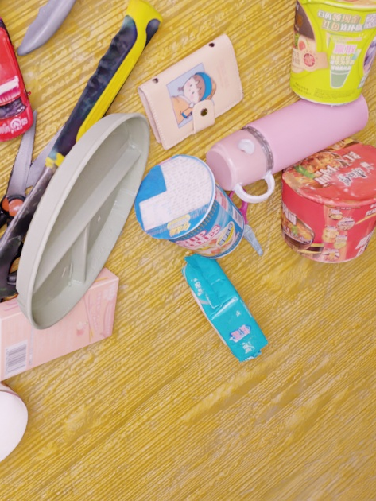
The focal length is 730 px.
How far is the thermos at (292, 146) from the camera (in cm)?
84.7
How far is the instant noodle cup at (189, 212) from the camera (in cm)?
81.9
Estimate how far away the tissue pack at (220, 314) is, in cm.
90.2
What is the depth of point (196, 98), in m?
0.773
